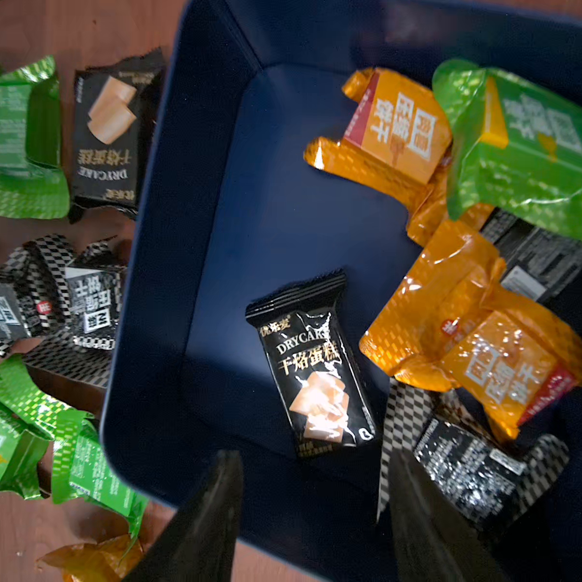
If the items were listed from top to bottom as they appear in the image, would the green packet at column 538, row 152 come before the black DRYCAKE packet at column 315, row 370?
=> yes
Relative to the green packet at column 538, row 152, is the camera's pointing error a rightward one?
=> no
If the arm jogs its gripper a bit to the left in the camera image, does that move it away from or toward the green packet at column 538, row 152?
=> away from
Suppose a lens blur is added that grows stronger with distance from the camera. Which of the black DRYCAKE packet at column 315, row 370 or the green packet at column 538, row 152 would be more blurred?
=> the black DRYCAKE packet
